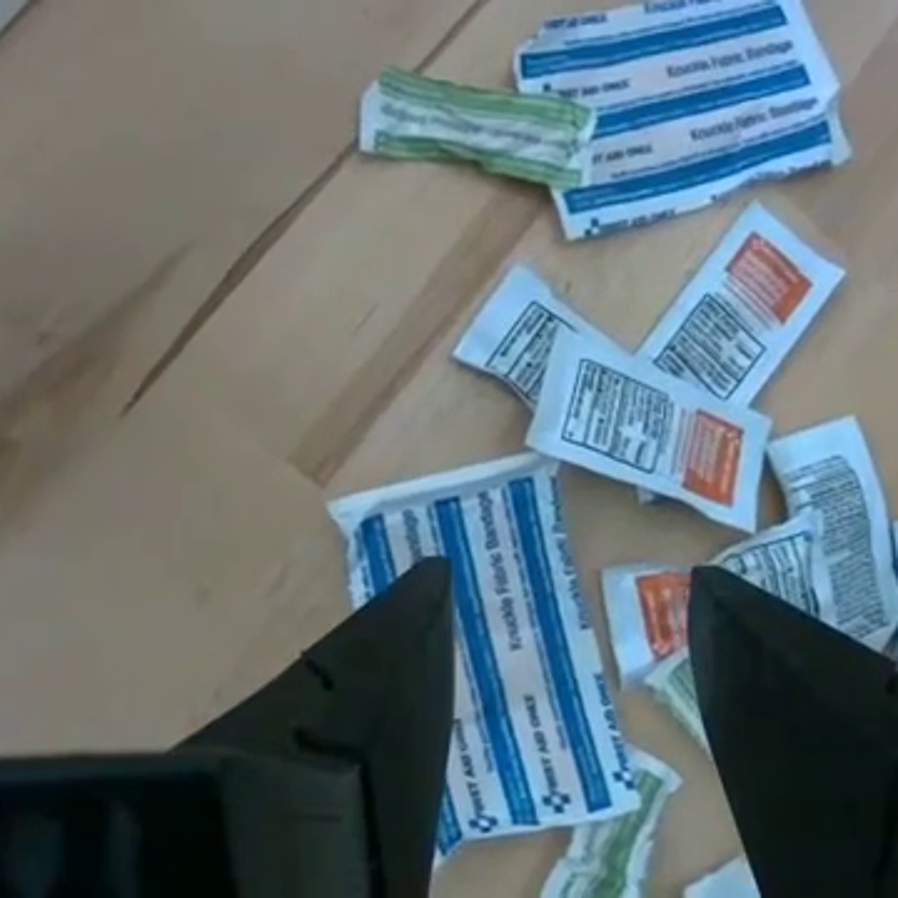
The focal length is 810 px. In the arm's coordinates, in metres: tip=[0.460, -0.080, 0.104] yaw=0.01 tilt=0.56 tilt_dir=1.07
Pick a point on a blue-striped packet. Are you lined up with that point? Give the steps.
Blue-striped packet: at (500, 622)
Where the gripper would land: (449, 585)
Error right in the picture ≈ 0.012 m
Error up in the picture ≈ -0.008 m
Picture right, in the arm's axes = (cos(yaw), sin(yaw)) = (cos(0.01), sin(0.01)) = (1.000, 0.010)
Picture up, in the arm's axes = (-sin(yaw), cos(yaw)) = (-0.010, 1.000)
Move = error right × picture right + error up × picture up = 0.012 × (1.000, 0.010) + (-0.008) × (-0.010, 1.000) = (0.012, -0.008) m
Target = tip + move = (0.460, -0.080) + (0.012, -0.008) = (0.472, -0.088) m
Distance to move = √(0.012² + (-0.008)²) = 0.014 m
Lined up (within 0.02 m)? 0.014 < 0.02, so yes
